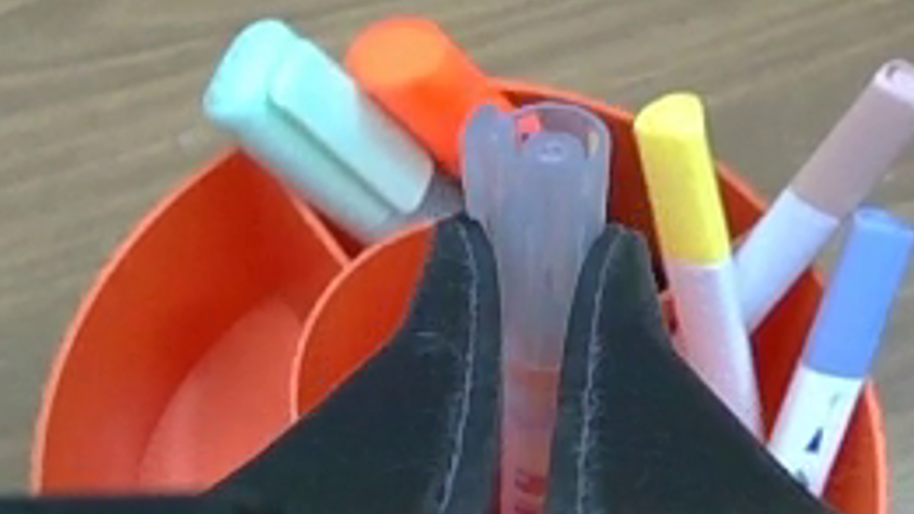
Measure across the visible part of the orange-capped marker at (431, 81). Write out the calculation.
Physical size ≈ 1.7 cm
Edge pixels: (396, 118), (460, 53)
Size in the image = √((460 − 396)² + (118 − 53)²) = 91 px
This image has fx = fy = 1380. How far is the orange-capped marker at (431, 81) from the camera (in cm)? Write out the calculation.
Depth = focal length × physical size ÷ size in the image = 1380 × 1.7 ÷ 91 = 25.8 cm
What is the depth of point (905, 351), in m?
0.37
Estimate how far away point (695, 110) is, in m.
0.24
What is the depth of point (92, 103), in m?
0.37
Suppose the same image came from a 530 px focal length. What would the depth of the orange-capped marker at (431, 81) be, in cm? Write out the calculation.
Depth = focal length × physical size ÷ size in the image = 530 × 1.7 ÷ 91 = 9.9 cm
